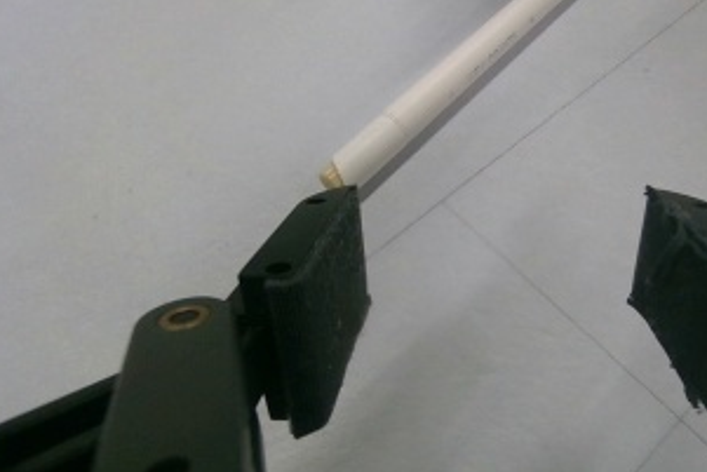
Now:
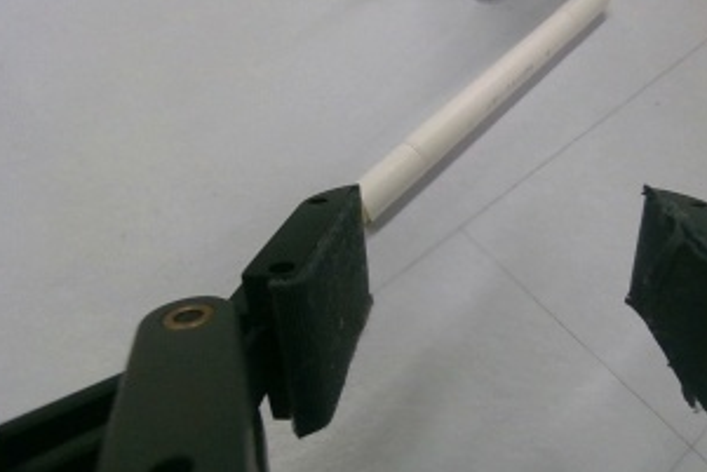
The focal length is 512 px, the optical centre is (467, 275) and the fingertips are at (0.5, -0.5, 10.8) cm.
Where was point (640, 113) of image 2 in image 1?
[628, 81]
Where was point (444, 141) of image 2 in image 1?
[425, 113]
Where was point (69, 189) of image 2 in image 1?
[39, 170]
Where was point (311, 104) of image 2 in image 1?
[288, 78]
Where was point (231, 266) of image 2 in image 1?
[207, 245]
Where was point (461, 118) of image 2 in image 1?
[442, 89]
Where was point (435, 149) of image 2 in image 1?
[416, 121]
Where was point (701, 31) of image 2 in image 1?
out of view
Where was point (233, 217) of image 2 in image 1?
[208, 195]
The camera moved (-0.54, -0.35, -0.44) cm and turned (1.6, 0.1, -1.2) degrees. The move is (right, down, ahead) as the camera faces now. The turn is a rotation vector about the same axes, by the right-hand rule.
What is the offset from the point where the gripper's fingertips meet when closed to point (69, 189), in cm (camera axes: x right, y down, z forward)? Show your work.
Match in image 1: (39, 170)
Lens distortion: small
With the camera's turn undone = (39, 170) rotated by (-1.6, -0.1, 1.2) degrees = (42, 176)
Parallax in x = 42 - 69 = -27 px
Pixels from centre = 42 - 467 = -425 px
Depth = (focal length * move right - pixels from centre * move ahead) / parallax = (512 * (-0.54) - (-425) * (-0.44)) / (-27) = (-276.48 - 187) / (-27) = -463.48 / (-27) = 17.2 cm
Right of the camera ~ -13.6 cm
Down from the camera ~ -2.9 cm
From the fingertips = (right, down, depth) - fingertips = (-13.6, -2.9, 17.2) - (0.5, -0.5, 10.8) = (-14.1, -2.4, 6.4) cm
Is that point where the fingertips would close? no
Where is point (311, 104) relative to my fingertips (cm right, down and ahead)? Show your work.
Match in image 1: (288, 78)
Lens distortion: small
With the camera's turn undone = (288, 78) rotated by (-1.6, -0.1, 1.2) degrees = (293, 90)
Parallax in x = 293 - 311 = -18 px
Pixels from centre = 293 - 467 = -174 px
Depth = (focal length * move right - pixels from centre * move ahead) / parallax = (512 * (-0.54) - (-174) * (-0.44)) / (-18) = (-276.48 - 76.56) / (-18) = -353.04 / (-18) = 19.6 cm
Right of the camera = (x - centre x) * depth / focal length = (311 - 467) * 19.6 / 512 = -6.0 cm
Down from the camera = (y - centre y) * depth / focal length = (104 - 275) * 19.6 / 512 = -6.5 cm
From the fingertips = (right, down, depth) - fingertips = (-6.0, -6.5, 19.6) - (0.5, -0.5, 10.8) = (-6.5, -6.0, 8.8) cm
Is that point where the fingertips would close? no
